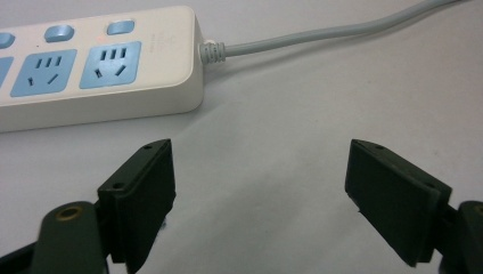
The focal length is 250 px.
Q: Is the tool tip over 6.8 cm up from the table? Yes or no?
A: No.
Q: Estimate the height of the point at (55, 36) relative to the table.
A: 3.3 cm.
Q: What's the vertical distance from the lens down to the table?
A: 13.8 cm.
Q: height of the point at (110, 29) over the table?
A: 3.0 cm.
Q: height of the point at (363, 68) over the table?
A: 0.0 cm.
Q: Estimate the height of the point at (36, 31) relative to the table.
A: 2.9 cm.
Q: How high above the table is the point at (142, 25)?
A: 3.0 cm.
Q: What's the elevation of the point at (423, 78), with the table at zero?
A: 0.0 cm.
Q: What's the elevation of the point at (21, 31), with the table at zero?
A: 2.9 cm.
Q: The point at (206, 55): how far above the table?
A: 2.0 cm.
